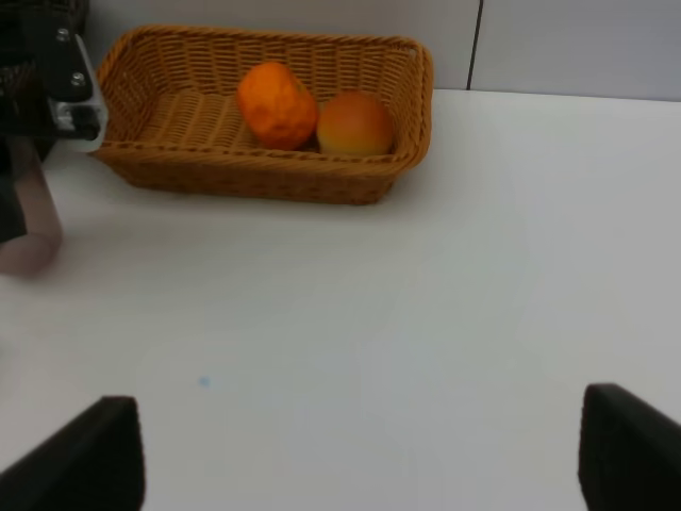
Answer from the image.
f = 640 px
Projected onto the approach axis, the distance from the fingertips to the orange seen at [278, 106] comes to 43.5 centimeters.
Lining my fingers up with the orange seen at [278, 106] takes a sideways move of 5.3 centimeters to the left.
